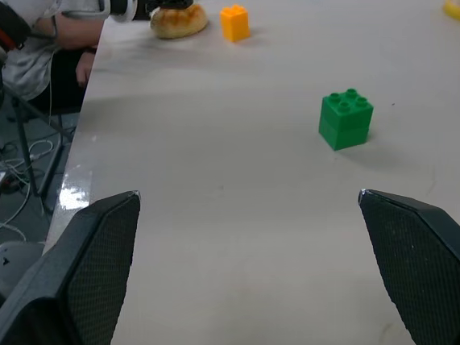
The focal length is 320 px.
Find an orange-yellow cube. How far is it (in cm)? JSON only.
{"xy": [235, 22], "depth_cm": 45.7}
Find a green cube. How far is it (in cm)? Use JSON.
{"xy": [346, 118], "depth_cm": 25.3}
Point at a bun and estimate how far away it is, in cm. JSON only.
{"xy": [180, 22], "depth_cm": 50.0}
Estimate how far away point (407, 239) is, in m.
0.077
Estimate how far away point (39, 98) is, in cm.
106.0
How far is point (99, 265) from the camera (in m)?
0.068
